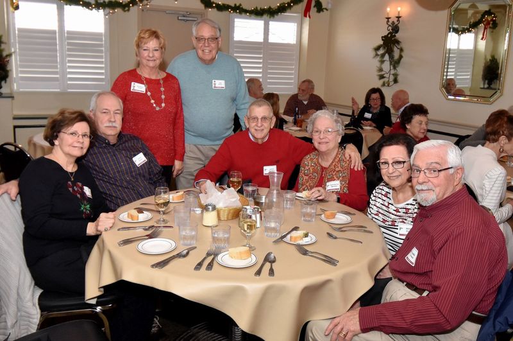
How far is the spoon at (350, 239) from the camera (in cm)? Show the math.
Edges: (326, 234), (361, 243)
Real size across the view: about 18.3 cm
Size in the image = sqrt((361 - 326)^2 + (243 - 234)^2) = 36 px
Focal length: about 430 px
Distance = focal length * real size / size in the image = 430 * 18.3 / 36 = 218.6 cm
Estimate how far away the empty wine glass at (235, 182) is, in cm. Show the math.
Edges: (235, 170), (235, 191)
Real size across the view: about 13.0 cm
Size in the image = 191 - 170 = 21 px
Distance = focal length * real size / size in the image = 430 * 13.0 / 21 = 266.2 cm
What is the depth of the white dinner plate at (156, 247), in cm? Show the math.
Edges: (136, 247), (176, 245)
Real size across the view: about 18.5 cm
Size in the image = sqrt((176 - 136)^2 + (247 - 245)^2) = 40 px
Distance = focal length * real size / size in the image = 430 * 18.5 / 40 = 198.9 cm
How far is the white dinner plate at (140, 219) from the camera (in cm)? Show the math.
Edges: (117, 217), (152, 216)
Real size across the view: about 19.0 cm
Size in the image = sqrt((152 - 117)^2 + (217 - 216)^2) = 35 px
Distance = focal length * real size / size in the image = 430 * 19.0 / 35 = 233.4 cm
